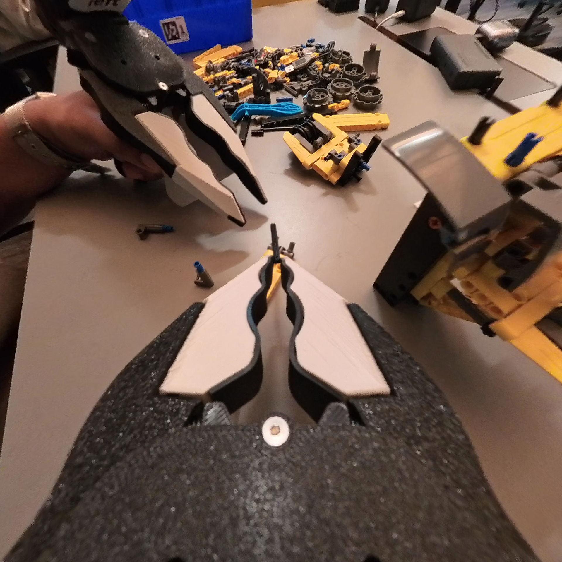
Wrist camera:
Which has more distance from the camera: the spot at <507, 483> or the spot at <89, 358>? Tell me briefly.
The spot at <89, 358> is deeper.
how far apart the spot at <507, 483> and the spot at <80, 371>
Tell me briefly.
0.285 metres
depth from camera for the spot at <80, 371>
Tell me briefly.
Approximately 0.173 metres.
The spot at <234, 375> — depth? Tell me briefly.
About 0.067 metres from the camera.
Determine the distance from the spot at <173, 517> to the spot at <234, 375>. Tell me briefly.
Just about 0.031 metres.
